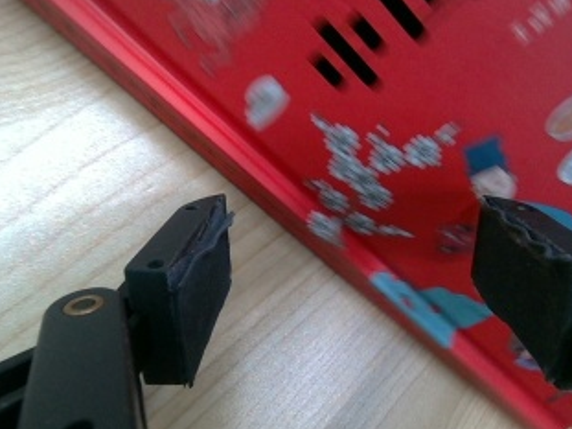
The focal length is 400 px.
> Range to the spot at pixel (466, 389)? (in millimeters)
139 mm.
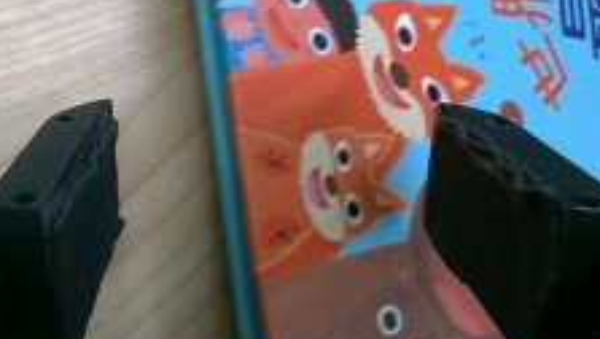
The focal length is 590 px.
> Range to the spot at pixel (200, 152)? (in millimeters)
117 mm.
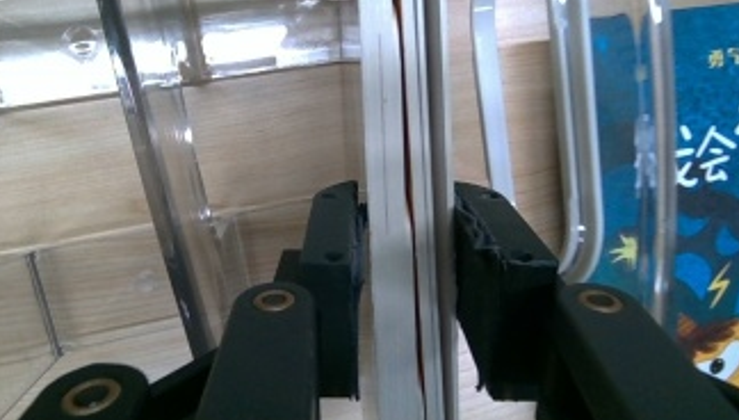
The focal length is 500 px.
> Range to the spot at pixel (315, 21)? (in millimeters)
207 mm.
